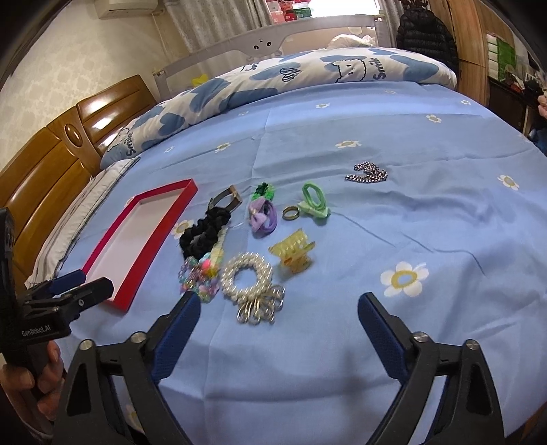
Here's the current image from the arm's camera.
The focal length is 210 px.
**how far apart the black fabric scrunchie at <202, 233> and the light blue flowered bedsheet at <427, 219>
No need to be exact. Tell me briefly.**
~11 inches

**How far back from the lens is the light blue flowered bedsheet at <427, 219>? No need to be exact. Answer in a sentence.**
That's 8 inches.

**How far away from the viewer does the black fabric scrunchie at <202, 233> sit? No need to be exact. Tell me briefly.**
Estimated at 11 inches.

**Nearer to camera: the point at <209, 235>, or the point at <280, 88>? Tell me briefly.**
The point at <209, 235>, it seems.

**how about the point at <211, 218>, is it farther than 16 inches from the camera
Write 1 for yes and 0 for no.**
0

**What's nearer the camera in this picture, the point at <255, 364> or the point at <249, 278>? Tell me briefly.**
the point at <255, 364>

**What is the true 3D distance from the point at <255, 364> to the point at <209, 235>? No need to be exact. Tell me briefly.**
Estimated: 7 inches.

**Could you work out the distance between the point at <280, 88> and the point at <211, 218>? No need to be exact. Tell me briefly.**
Estimated: 29 inches.

